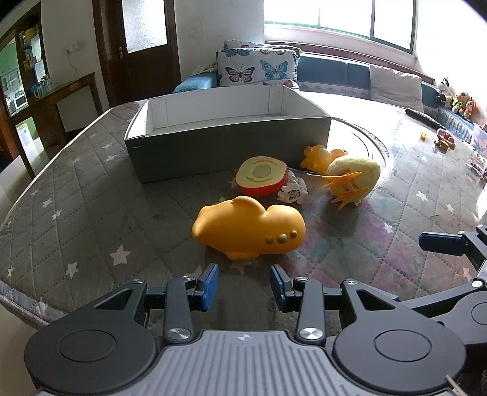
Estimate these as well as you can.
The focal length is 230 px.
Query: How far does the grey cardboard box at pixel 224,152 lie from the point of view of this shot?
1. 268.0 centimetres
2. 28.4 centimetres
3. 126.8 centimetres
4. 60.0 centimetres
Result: 2
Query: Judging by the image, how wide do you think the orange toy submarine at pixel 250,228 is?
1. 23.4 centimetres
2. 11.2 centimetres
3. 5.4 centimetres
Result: 3
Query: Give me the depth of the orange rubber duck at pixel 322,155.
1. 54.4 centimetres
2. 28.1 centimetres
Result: 2
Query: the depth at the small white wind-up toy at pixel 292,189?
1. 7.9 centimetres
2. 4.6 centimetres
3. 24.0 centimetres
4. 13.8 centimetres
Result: 3
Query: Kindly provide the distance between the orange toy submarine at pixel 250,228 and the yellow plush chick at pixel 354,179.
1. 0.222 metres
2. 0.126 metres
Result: 2
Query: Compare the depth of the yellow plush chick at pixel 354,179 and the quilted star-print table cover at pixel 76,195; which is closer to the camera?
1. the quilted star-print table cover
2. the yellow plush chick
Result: 2
